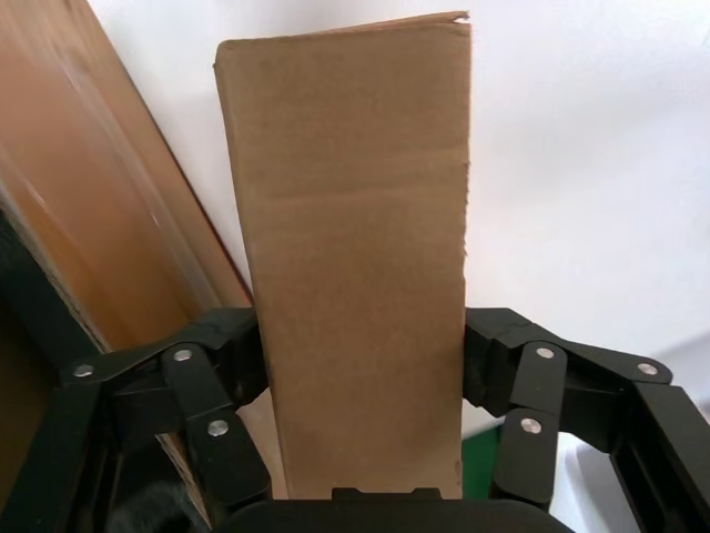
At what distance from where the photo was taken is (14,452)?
1.445ft

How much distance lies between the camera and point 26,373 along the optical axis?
0.473 meters

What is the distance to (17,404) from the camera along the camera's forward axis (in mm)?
458

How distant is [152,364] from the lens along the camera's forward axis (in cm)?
11.6

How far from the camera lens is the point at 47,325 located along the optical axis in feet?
1.522

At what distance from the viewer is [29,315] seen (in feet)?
1.505

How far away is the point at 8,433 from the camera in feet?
1.449

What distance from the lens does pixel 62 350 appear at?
47.5cm
